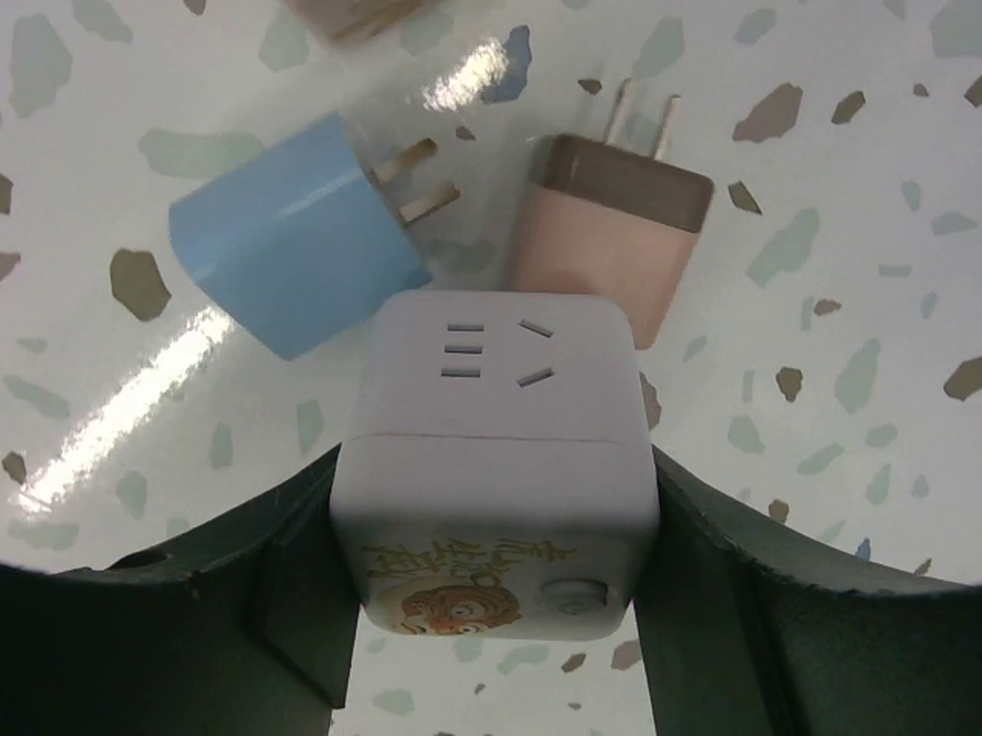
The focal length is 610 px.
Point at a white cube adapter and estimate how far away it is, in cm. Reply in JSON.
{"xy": [496, 491], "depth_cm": 10.1}
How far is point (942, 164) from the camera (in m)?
0.173
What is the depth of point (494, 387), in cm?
11.5
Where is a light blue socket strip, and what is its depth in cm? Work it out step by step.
Position in the image: (295, 244)
Opposite edges: (208, 296), (381, 197)
Size in pixels = √((381 - 208)² + (296 - 197)²) = 199 px
True size ≈ 4.3 cm
Distance = focal length × true size / size in pixels = 610 × 4.3 / 199 = 13.2 cm
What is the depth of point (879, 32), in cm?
15.9
